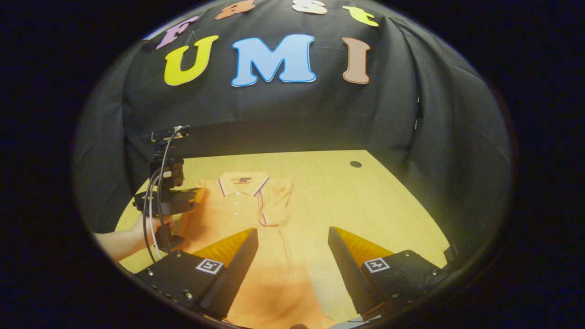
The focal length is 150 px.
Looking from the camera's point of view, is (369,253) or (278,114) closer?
(369,253)

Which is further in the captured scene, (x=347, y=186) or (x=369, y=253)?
(x=347, y=186)

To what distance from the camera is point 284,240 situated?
0.29 metres

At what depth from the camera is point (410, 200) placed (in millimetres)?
374

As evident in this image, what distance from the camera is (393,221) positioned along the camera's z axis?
12.32 inches

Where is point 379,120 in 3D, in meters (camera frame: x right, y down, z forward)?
(0.433, -0.271, 0.608)

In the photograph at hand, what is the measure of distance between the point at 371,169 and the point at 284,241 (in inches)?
18.45

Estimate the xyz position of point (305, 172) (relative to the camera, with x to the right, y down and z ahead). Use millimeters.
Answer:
(43, 19, 528)

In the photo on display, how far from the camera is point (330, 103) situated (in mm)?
572

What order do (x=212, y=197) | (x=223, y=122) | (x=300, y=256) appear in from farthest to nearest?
(x=223, y=122) > (x=212, y=197) > (x=300, y=256)

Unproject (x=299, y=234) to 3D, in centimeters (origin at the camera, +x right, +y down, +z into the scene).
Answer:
(1.4, 17.2, 30.5)

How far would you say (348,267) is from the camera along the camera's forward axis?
7.7cm

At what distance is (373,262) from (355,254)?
0.02 meters

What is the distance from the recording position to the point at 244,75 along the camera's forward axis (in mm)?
460

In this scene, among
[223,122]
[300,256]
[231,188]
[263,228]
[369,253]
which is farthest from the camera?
[223,122]

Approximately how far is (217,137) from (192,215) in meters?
0.42

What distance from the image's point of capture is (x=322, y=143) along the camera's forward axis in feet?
2.23

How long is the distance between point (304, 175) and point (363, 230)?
0.956ft

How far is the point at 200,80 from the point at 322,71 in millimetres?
536

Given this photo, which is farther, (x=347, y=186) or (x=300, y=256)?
(x=347, y=186)

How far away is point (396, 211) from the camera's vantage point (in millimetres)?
343

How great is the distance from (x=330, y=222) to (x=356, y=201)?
12.1cm

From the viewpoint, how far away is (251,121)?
57.8 cm
